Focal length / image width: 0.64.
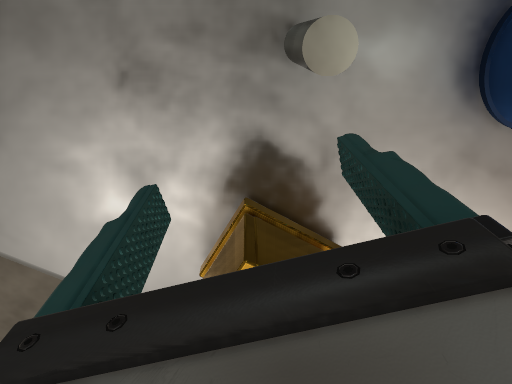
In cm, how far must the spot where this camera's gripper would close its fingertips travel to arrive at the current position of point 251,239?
4.5

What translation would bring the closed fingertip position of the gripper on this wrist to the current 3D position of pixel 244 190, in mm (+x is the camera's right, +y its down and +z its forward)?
(-6, 6, 85)

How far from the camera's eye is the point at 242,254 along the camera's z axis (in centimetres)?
19.7

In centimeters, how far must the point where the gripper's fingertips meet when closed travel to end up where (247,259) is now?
4.6

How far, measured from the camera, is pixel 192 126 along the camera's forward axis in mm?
247

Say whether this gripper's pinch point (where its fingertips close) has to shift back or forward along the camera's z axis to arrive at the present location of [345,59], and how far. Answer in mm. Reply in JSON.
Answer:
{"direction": "back", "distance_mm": 30}

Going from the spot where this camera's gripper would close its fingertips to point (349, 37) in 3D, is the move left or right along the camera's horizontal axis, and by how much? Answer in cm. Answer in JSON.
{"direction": "right", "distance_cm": 4.6}

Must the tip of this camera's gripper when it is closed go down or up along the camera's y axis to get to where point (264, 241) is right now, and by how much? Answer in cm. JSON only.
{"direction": "down", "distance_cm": 3.9}

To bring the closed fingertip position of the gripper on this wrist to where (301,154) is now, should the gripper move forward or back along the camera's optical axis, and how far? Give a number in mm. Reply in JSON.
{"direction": "forward", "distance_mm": 73}

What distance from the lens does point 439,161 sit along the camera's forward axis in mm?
265

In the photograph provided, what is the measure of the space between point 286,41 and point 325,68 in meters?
0.07

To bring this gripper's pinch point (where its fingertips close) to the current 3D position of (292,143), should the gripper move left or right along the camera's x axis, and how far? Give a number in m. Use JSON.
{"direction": "right", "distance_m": 0.031}

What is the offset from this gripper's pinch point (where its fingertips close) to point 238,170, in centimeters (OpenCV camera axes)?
(-1.1, -1.0, 7.8)

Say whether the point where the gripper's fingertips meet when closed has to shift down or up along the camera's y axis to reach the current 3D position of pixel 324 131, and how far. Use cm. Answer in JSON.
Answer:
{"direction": "up", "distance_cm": 3.9}

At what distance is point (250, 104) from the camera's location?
242 millimetres

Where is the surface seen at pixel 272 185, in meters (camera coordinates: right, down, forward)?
(0.013, -0.005, 0.269)

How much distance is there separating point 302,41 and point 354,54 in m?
0.03

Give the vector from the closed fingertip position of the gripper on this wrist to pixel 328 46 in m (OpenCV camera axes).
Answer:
(0.037, -0.060, -0.032)

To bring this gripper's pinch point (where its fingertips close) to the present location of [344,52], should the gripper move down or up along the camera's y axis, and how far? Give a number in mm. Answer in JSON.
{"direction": "up", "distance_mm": 58}
